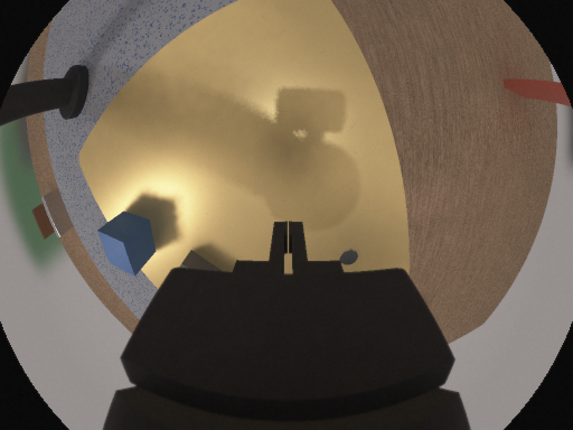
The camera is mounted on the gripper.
viewer distance to the block at (128, 242) (inches)	7
depth reading for the coin at (348, 256) (inches)	9
measured depth of pixel (114, 224) (inches)	7
